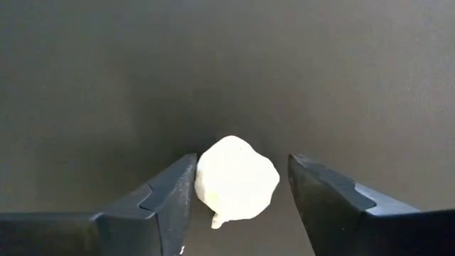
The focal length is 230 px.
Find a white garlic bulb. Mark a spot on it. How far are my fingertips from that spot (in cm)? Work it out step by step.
Where the fingertips would meet: at (249, 166), depth ≈ 10.9 cm
White garlic bulb: at (237, 177), depth ≈ 9.6 cm
Ahead = object depth - fingertip depth = 9.6 - 10.9 = -1.3 cm
Right of the fingertips ≈ -0.6 cm
Down from the fingertips ≈ 0.2 cm
Straight-line distance = √(ahead² + right² + down²) = √((-1.3)² + (-0.6)² + 0.2²) = 1.4 cm
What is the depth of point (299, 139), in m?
0.117
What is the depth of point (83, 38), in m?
0.104
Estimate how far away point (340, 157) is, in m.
0.120
